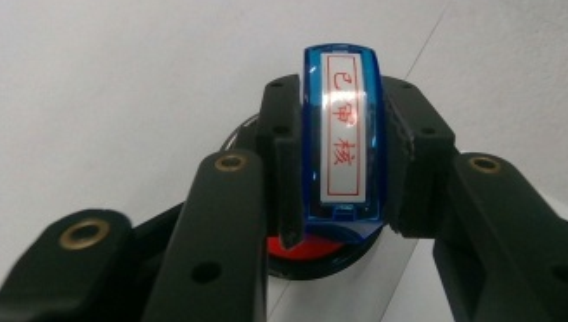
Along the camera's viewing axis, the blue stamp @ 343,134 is 9.9 cm out.
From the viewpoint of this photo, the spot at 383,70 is 17.3 cm away.
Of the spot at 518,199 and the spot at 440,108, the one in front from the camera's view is the spot at 518,199.
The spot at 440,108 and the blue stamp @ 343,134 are 8.9 cm apart.
